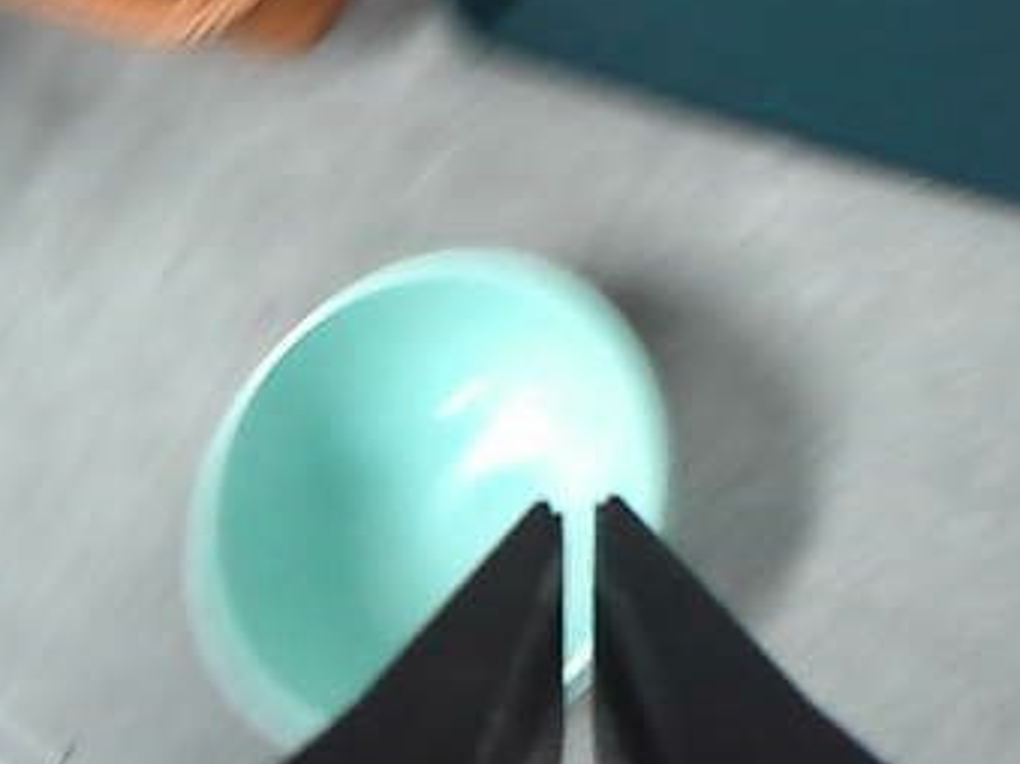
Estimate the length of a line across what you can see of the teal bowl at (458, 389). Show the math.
Real size ≈ 12.0 cm
Opposite edges: (192, 533), (667, 437)
Apparent size = sqrt((667 - 192)^2 + (533 - 437)^2) = 485 px
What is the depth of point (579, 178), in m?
0.41
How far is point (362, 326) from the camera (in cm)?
35.8
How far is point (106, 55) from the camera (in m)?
0.51
